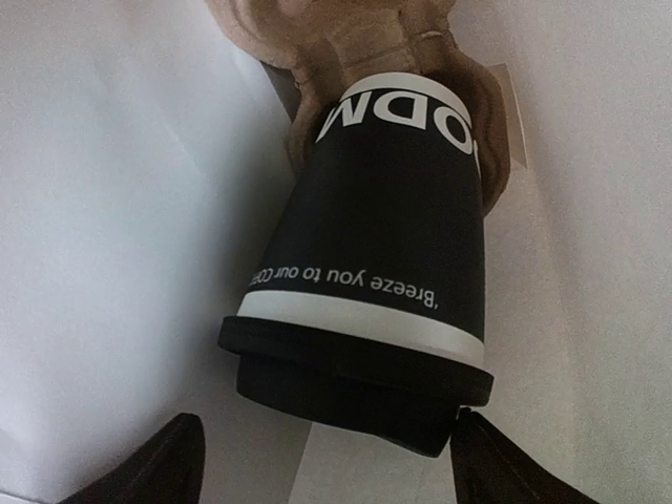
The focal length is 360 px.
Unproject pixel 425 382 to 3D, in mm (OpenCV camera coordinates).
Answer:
(23, 30, 77)

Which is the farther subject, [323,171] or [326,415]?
[323,171]

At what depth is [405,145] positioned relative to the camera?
0.113 metres

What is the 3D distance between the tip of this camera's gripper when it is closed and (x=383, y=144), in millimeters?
91

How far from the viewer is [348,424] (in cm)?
8.0

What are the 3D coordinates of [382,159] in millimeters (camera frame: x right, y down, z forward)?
(18, -29, 110)

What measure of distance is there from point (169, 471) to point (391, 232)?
84 mm

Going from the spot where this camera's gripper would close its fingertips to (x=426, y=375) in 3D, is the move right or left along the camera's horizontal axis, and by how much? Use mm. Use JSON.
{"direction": "right", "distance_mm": 23}

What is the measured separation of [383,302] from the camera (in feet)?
0.283

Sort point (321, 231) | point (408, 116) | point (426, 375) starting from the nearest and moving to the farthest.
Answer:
point (426, 375)
point (321, 231)
point (408, 116)

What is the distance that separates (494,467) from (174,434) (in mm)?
78

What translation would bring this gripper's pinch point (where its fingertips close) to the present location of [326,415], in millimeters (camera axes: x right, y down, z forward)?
(0, -13, -13)

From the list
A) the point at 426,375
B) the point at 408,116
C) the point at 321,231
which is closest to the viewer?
the point at 426,375

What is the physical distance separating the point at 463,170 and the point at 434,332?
0.062 metres

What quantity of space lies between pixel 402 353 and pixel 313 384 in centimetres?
2.2

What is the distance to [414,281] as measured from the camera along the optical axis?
90mm

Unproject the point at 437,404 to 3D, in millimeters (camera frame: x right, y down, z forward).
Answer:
(28, 39, 83)

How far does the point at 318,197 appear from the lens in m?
0.110

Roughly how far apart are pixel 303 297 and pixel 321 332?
0.012 m

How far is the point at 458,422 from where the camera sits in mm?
87

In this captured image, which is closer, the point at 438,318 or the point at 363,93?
the point at 438,318

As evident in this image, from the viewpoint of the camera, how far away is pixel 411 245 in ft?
0.310

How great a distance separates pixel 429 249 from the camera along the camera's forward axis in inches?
3.76

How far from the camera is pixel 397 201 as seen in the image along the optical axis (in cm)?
10.1

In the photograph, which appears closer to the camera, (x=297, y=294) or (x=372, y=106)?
(x=297, y=294)
